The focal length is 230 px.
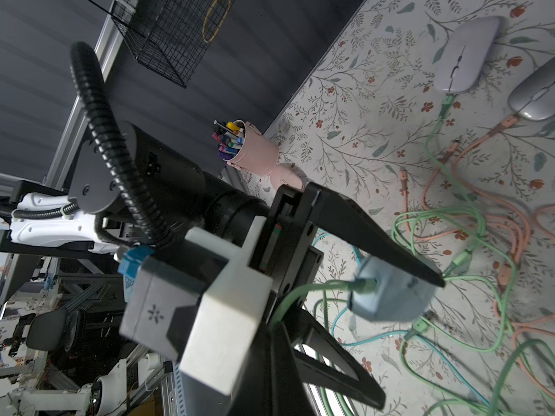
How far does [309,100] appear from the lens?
565 mm

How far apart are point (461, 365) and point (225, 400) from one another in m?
0.41

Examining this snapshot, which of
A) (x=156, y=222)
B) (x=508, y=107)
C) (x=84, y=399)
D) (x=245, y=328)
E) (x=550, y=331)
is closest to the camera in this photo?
(x=245, y=328)

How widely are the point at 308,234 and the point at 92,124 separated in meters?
0.11

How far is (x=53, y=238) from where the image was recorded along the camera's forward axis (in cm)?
27.2

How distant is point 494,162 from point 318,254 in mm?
324

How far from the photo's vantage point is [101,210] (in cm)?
12.9

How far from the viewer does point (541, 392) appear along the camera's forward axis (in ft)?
0.83

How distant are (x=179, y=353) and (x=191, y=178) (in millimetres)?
114

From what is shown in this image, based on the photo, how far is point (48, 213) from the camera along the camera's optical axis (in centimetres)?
26.6

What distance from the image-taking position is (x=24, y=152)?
0.49 m

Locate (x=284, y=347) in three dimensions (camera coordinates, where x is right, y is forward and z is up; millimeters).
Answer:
(2, 78, -43)

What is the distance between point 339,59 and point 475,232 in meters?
0.43

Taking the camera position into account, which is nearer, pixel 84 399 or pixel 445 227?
pixel 445 227

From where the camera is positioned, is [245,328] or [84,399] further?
[84,399]

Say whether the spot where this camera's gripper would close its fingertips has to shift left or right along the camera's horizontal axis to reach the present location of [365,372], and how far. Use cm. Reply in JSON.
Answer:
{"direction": "right", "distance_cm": 5.3}

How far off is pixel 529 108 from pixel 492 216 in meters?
0.13

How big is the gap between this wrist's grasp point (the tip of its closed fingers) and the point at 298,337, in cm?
8.0

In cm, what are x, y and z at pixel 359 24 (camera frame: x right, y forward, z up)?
(18.2, 51.4, 38.0)

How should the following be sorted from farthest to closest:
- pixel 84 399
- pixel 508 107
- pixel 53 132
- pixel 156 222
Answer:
pixel 84 399 → pixel 53 132 → pixel 508 107 → pixel 156 222

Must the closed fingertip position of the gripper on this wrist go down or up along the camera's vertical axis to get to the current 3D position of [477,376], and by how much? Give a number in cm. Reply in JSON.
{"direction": "down", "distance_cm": 13.9}

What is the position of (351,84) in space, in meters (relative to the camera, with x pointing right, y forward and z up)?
(0.156, 0.494, 0.245)

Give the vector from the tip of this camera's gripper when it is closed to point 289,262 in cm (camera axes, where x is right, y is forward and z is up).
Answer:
(0.8, 4.0, 2.0)

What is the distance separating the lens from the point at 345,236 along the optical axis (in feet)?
0.42

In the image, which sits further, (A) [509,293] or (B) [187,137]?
(B) [187,137]

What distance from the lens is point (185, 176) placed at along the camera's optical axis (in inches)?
6.18

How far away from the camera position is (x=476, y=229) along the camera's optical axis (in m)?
0.31
